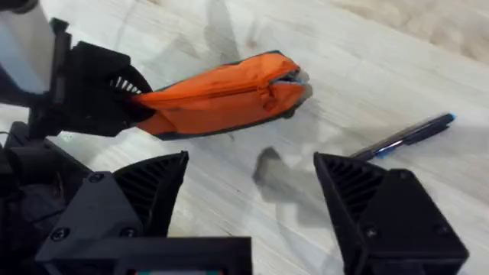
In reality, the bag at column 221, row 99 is 78 mm wide.
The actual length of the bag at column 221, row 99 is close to 199 mm.
